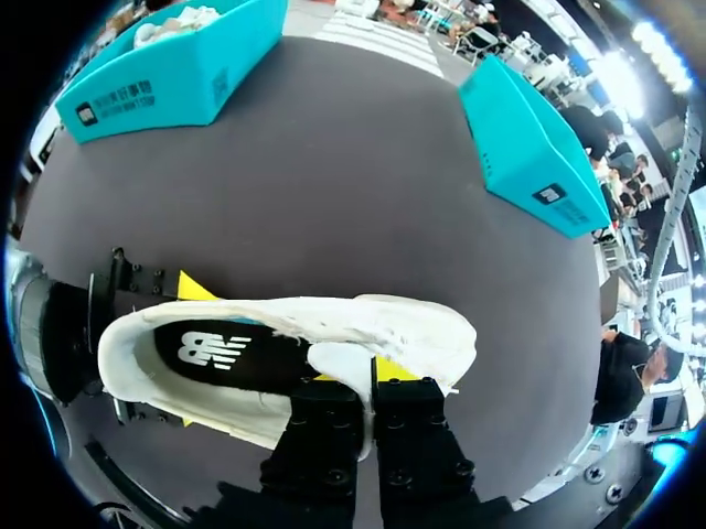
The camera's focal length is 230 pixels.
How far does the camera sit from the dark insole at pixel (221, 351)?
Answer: 0.14 meters.
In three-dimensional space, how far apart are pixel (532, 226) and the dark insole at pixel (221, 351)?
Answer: 0.49 meters.
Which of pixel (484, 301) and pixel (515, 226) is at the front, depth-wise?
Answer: Pixel (484, 301).
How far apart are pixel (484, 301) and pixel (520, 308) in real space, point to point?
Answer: 0.09 meters.
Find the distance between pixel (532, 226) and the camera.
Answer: 0.36 meters.
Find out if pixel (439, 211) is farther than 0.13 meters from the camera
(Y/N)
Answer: Y.
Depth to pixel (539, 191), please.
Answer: 0.29 meters.
